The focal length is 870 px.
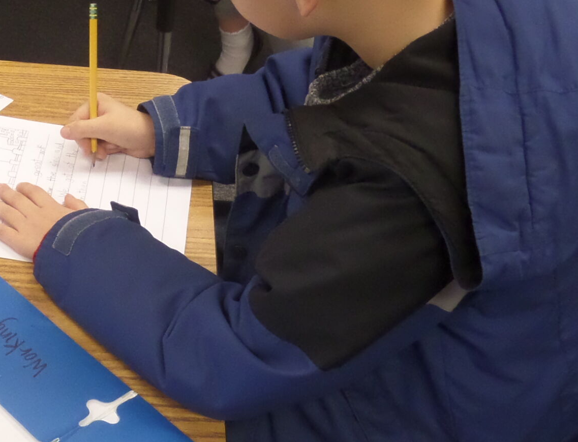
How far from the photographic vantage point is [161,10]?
192 cm

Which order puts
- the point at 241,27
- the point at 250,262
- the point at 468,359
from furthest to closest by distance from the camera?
the point at 241,27 → the point at 250,262 → the point at 468,359

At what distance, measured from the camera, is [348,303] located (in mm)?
682

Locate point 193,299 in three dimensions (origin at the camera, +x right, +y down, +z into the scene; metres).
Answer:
(-0.08, 0.07, 0.76)

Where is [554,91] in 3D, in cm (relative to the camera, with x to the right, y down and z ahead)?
(20, -10, 68)

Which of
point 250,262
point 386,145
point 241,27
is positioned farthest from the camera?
point 241,27

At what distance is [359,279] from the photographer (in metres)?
0.68

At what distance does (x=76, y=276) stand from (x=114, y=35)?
5.76ft

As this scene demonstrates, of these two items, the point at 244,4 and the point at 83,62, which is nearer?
the point at 244,4

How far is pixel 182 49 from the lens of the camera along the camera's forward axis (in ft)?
7.90

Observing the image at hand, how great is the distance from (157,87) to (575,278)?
520 mm

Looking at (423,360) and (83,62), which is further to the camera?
(83,62)

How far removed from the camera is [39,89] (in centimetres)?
100

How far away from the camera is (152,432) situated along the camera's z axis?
2.29ft

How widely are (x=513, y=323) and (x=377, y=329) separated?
17 centimetres

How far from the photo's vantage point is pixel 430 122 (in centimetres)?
68

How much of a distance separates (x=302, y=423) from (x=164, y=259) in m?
0.23

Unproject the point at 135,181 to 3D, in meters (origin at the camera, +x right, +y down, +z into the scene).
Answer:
(-0.17, -0.04, 0.94)

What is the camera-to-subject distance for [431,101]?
69 centimetres

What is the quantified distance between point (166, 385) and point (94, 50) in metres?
0.36

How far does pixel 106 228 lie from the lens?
0.81 metres

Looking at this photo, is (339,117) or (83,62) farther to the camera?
(83,62)

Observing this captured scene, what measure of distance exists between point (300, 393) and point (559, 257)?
0.23 metres
